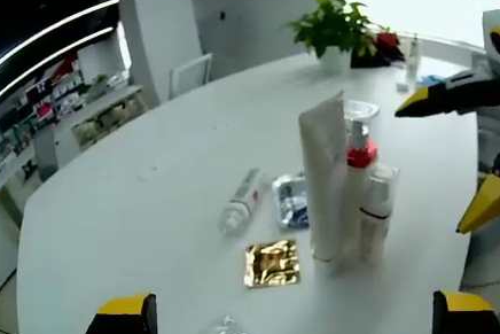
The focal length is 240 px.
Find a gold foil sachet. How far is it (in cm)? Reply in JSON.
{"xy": [272, 263], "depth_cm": 27.8}
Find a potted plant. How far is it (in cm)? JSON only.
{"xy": [335, 24], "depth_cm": 80.0}
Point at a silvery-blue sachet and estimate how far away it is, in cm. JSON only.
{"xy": [290, 200], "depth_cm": 35.5}
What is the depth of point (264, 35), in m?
2.31
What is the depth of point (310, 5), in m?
1.87
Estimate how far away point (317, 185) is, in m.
0.17
